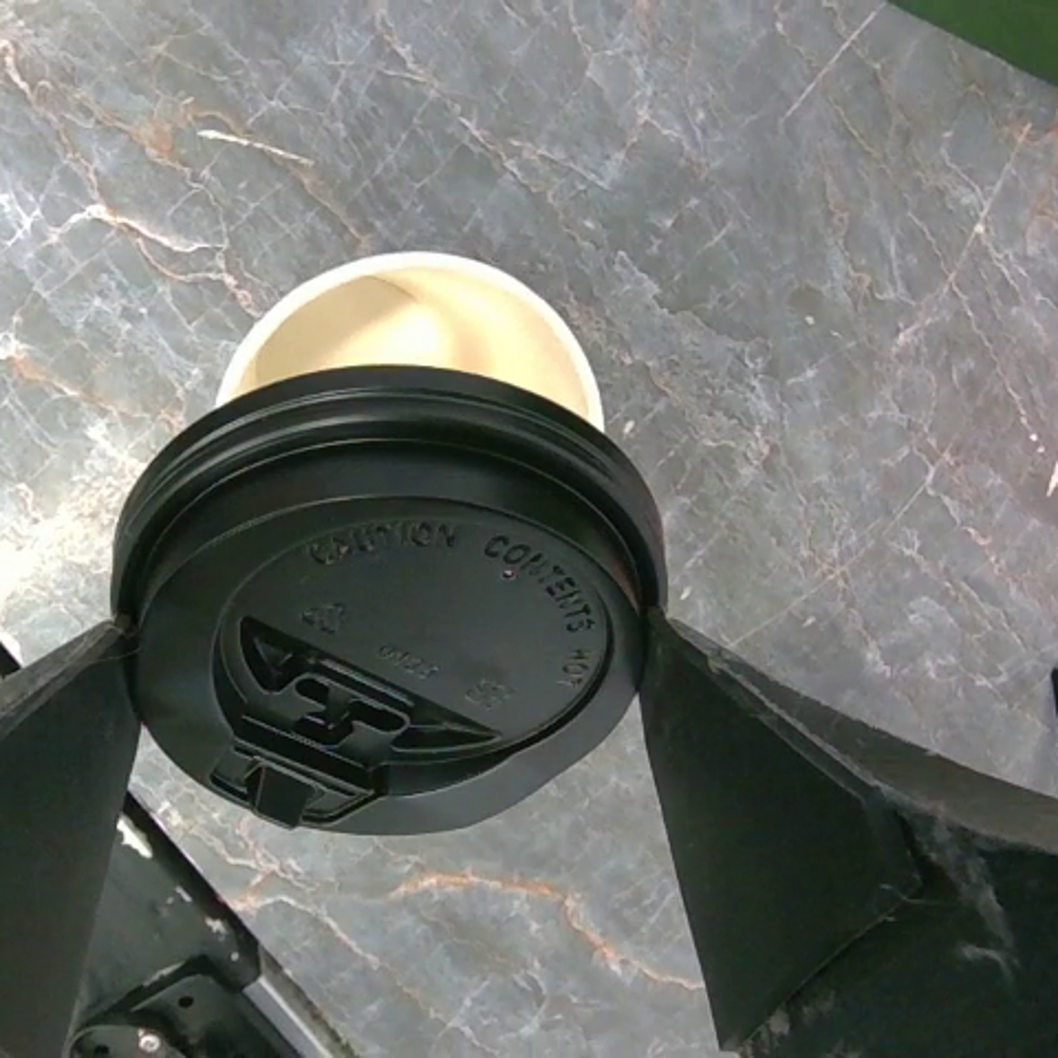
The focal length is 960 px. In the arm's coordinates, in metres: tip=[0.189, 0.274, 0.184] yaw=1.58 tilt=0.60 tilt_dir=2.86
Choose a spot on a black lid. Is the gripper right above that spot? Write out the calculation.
Black lid: pixel (386, 578)
Going straight down, the gripper lands at: (388, 639)
Gap right in the picture ~ -0.002 m
Gap up in the picture ~ 0.015 m
Picture right, in the arm's axes = (cos(yaw), sin(yaw)) = (cos(1.58), sin(1.58)) = (-0.009, 1.000)
Picture up, in the arm's axes = (-sin(yaw), cos(yaw)) = (-1.000, -0.009)
Move = gap right * picture right + gap up * picture up = -0.002 * (-0.009, 1.000) + 0.015 * (-1.000, -0.009) = (-0.015, -0.002) m
Target = tip + move = (0.189, 0.274) + (-0.015, -0.002) = (0.174, 0.272) m
Distance to move = sqrt((-0.015)**2 + (-0.002)**2) = 0.015 m
Lined up (within 0.02 m)? 0.015 < 0.02, so yes
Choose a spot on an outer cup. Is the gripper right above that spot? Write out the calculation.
Outer cup: pixel (413, 309)
Going straight down, the gripper lands at: (388, 639)
Gap right in the picture ~ 0.019 m
Gap up in the picture ~ 0.044 m
Picture right, in the arm's axes = (cos(yaw), sin(yaw)) = (cos(1.58), sin(1.58)) = (-0.009, 1.000)
Picture up, in the arm's axes = (-sin(yaw), cos(yaw)) = (-1.000, -0.009)
Move = gap right * picture right + gap up * picture up = 0.019 * (-0.009, 1.000) + 0.044 * (-1.000, -0.009) = (-0.044, 0.019) m
Target = tip + move = (0.189, 0.274) + (-0.044, 0.019) = (0.145, 0.293) m
Distance to move = sqrt((-0.044)**2 + 0.019**2) = 0.048 m
Lined up (within 0.02 m)? 0.048 >= 0.02, so no
